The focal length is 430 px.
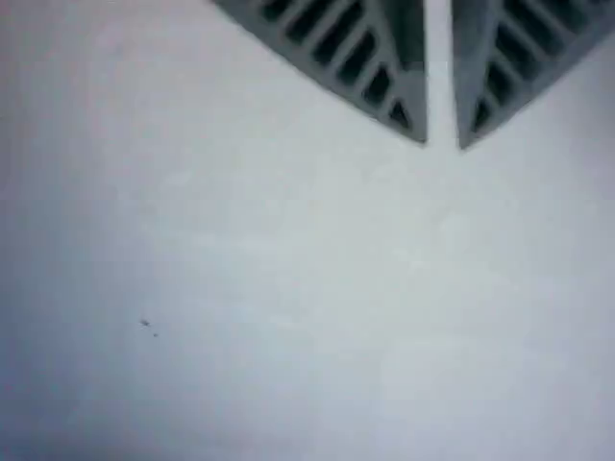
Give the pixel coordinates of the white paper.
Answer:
[288, 288]

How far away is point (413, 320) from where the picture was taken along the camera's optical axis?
182 millimetres

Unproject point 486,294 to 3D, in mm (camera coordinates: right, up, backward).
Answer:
(75, -26, -181)

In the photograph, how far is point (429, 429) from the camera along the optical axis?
0.177 m

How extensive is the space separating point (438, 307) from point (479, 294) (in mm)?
17

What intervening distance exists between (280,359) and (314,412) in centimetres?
2.5

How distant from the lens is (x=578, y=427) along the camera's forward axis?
0.183 meters

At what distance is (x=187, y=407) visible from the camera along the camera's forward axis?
17.1 centimetres

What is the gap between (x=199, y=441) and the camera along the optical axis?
166 millimetres

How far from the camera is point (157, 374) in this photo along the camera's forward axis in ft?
0.568

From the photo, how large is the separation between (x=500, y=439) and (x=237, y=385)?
10.9 cm

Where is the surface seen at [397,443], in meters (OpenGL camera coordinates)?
(0.036, -0.084, -0.173)

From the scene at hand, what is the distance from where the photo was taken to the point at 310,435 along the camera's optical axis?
0.172 metres

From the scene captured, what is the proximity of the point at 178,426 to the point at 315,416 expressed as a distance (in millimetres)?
53

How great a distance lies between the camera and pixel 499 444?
17.7 cm
